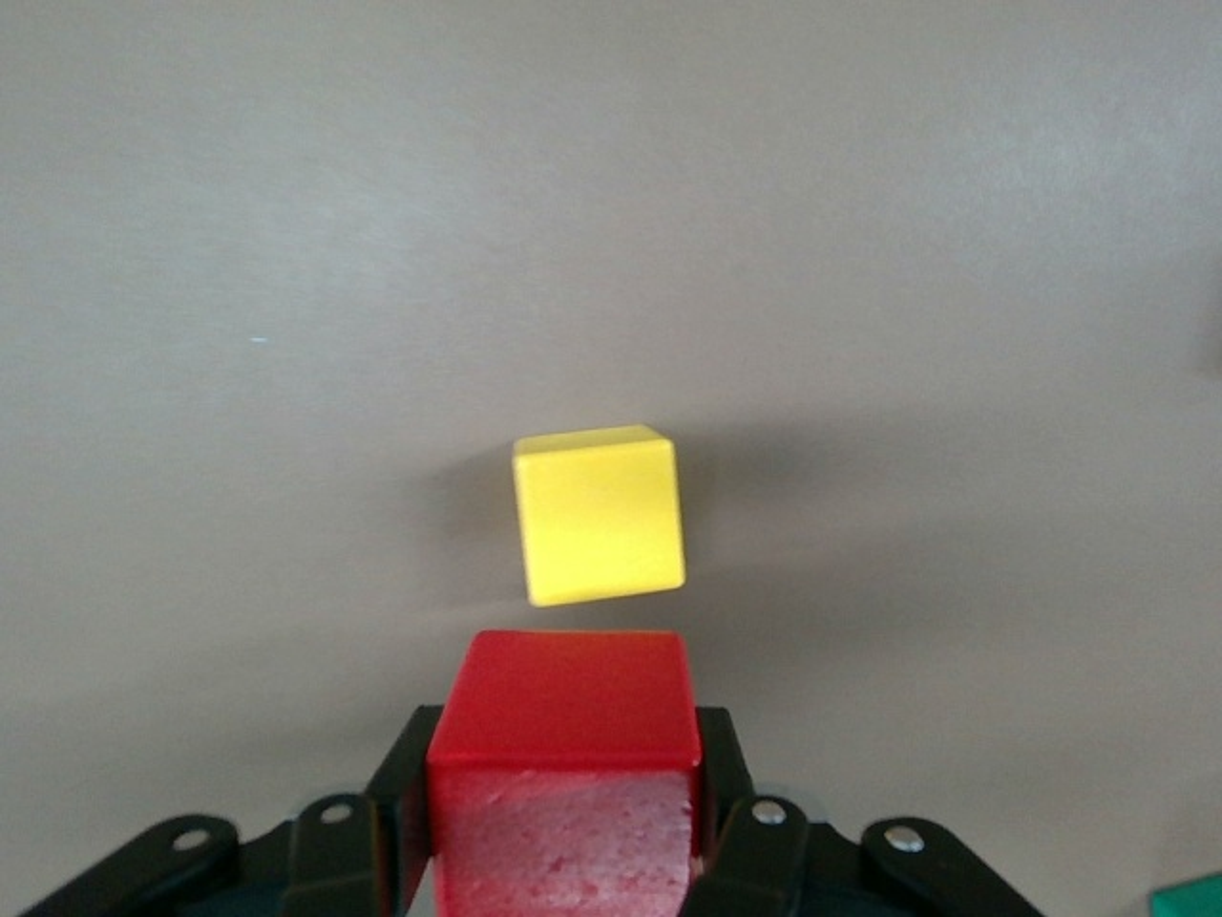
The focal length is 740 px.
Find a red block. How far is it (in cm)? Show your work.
Location: (566, 744)
Edge pixels: (428, 774), (697, 774)
Size in pixels = 697 − 428 = 269 px
Physical size ≈ 4.9 cm
Depth = focal length × physical size ÷ size in pixels = 740 × 4.9 ÷ 269 = 13.5 cm
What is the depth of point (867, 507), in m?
0.30
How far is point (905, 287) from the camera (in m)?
0.28
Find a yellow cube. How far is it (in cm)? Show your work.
Location: (600, 524)
Edge pixels: (519, 523), (679, 505)
Size in pixels = √((679 − 519)² + (523 − 505)²) = 161 px
Physical size ≈ 5.1 cm
Depth = focal length × physical size ÷ size in pixels = 740 × 5.1 ÷ 161 = 23.4 cm
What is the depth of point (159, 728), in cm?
27.7
